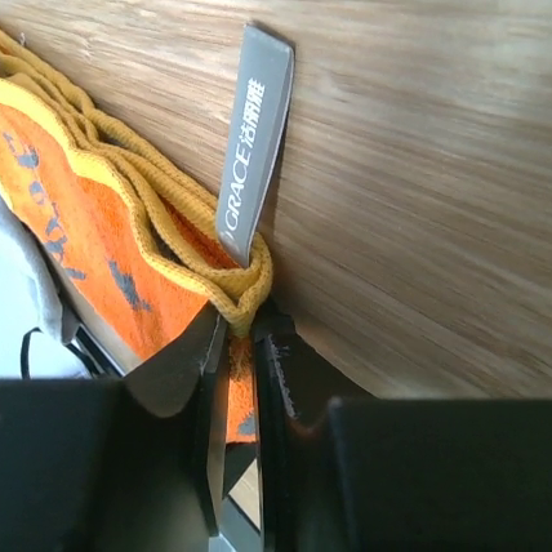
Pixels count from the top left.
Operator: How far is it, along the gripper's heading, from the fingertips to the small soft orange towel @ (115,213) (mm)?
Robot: 35 millimetres
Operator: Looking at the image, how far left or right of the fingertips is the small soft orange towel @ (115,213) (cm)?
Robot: 4.3 centimetres left
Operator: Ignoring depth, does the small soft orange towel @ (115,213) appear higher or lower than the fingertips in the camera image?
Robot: higher
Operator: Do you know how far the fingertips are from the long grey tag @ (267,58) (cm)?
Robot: 7.7 centimetres
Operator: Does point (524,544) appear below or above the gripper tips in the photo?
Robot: below
